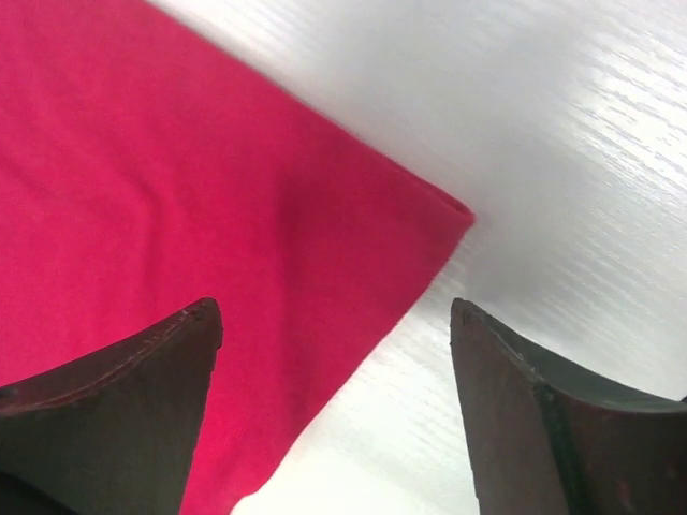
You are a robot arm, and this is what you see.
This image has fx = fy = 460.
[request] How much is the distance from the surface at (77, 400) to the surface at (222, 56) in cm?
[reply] 12.3cm
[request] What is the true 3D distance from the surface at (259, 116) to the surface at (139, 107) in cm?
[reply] 5.2cm
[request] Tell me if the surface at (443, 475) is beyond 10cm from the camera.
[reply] yes
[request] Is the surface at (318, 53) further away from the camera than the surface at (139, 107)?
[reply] no
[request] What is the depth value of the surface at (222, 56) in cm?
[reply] 15.6cm
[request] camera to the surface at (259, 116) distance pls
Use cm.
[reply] 15.9cm
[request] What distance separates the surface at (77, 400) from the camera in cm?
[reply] 7.3cm
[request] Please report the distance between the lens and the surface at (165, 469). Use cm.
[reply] 10.7cm
